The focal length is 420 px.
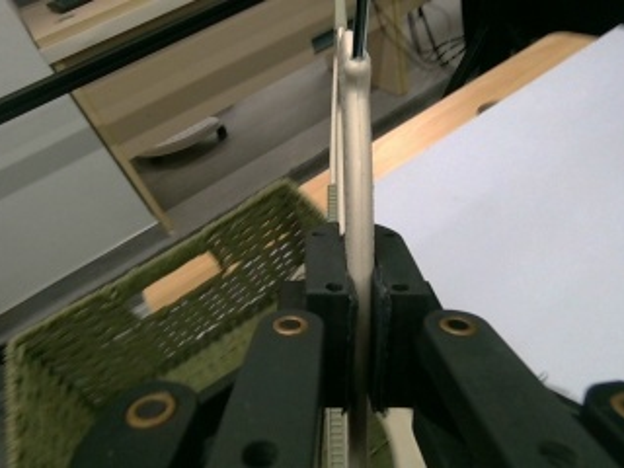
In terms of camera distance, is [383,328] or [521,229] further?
[521,229]

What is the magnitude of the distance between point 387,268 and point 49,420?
328 mm

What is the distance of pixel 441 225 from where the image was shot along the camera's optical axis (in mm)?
458

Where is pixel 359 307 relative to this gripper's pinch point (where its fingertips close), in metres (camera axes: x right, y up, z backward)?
(0.002, -0.008, 0.025)

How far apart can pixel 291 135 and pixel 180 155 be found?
54.9 cm

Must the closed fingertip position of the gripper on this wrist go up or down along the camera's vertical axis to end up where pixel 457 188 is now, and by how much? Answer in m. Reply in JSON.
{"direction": "up", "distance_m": 0.061}

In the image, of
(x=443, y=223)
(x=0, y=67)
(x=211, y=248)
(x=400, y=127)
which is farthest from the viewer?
(x=0, y=67)

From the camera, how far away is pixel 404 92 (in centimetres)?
188.8

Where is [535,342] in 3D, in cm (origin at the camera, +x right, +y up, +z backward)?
(18.1, -8.8, -34.3)

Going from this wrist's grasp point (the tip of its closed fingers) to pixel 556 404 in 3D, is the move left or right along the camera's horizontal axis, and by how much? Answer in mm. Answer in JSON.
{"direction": "right", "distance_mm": 23}

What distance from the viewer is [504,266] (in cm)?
40.1

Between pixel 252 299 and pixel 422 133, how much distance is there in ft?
1.180

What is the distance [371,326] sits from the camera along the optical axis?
0.286 feet

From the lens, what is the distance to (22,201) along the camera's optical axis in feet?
4.116

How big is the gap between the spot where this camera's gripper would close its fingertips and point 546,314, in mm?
315

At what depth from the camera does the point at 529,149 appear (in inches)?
19.97

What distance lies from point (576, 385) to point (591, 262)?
12.3 centimetres

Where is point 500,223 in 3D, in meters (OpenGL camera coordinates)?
(0.195, 0.011, -0.439)

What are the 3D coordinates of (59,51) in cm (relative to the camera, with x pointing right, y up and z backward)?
(-67.5, 48.8, -111.4)

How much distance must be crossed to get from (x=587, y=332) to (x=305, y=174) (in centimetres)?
136.1

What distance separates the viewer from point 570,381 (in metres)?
0.316

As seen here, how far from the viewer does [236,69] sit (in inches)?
57.08

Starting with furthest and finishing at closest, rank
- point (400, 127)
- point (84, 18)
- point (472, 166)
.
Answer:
point (84, 18), point (400, 127), point (472, 166)

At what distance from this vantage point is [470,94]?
0.658 metres

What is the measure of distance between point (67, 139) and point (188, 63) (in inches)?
17.31

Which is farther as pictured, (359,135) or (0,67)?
(0,67)

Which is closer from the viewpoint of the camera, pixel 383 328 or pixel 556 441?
pixel 556 441
